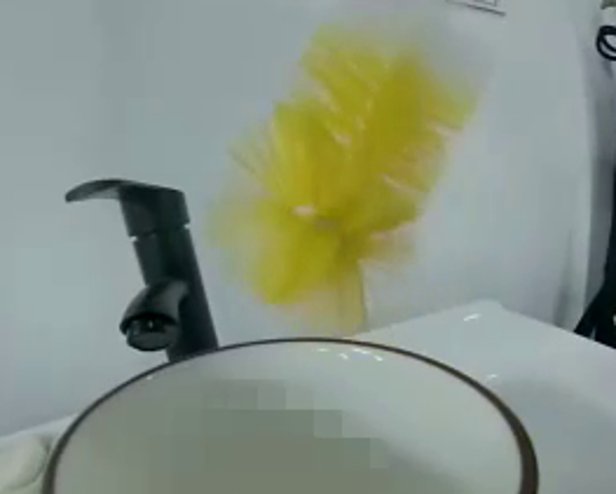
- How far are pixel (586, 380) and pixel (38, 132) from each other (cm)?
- approx. 52.3cm
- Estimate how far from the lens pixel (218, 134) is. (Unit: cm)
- approx. 33.6cm
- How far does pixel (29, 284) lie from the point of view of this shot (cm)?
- approx. 28.6cm
